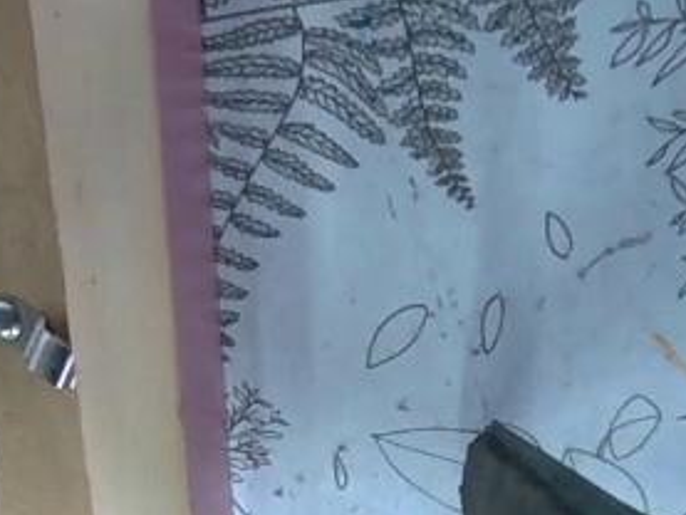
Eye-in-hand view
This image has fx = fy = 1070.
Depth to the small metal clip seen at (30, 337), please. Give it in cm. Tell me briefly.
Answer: The camera sees the small metal clip seen at (30, 337) at a depth of 16.0 cm.
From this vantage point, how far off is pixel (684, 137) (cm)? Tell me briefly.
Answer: Pixel (684, 137) has a depth from the camera of 13.8 cm.
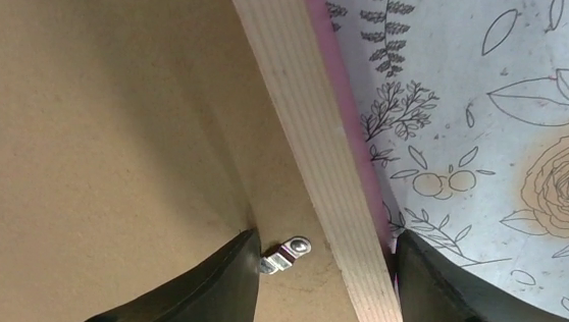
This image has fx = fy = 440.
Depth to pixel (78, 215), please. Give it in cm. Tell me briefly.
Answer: The camera sees pixel (78, 215) at a depth of 16.6 cm.
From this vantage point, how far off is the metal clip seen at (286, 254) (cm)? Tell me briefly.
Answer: The metal clip seen at (286, 254) has a depth from the camera of 15.9 cm.
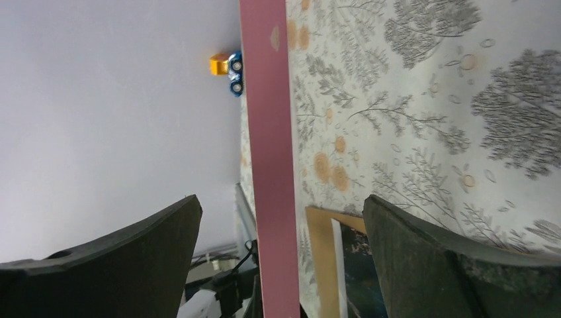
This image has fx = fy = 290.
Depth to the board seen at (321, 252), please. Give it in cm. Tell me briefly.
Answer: The camera sees the board seen at (321, 252) at a depth of 38.3 cm.
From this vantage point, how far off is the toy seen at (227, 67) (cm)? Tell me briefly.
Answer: The toy seen at (227, 67) has a depth from the camera of 62.1 cm.
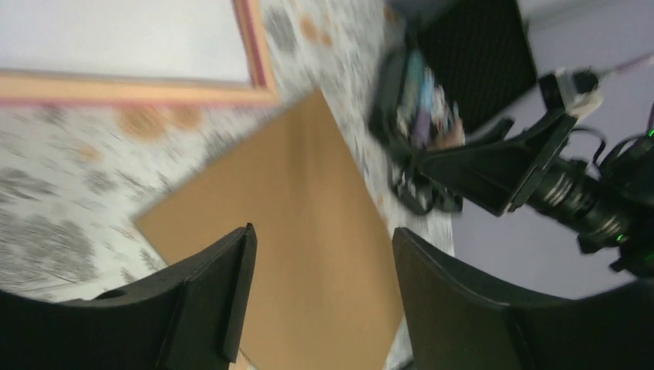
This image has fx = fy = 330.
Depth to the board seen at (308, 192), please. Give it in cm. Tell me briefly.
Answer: The camera sees the board seen at (308, 192) at a depth of 43.0 cm.
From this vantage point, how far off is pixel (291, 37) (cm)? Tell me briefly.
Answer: Pixel (291, 37) has a depth from the camera of 44.1 cm.
